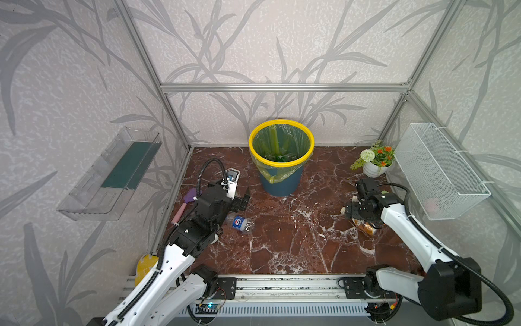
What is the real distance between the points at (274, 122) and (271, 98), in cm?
19.3
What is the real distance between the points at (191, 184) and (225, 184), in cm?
57.5
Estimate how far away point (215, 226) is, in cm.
54.6
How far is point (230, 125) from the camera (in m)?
1.177
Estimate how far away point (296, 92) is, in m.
1.026
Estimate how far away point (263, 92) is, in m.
1.018
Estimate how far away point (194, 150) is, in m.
1.232
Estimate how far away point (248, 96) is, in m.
1.035
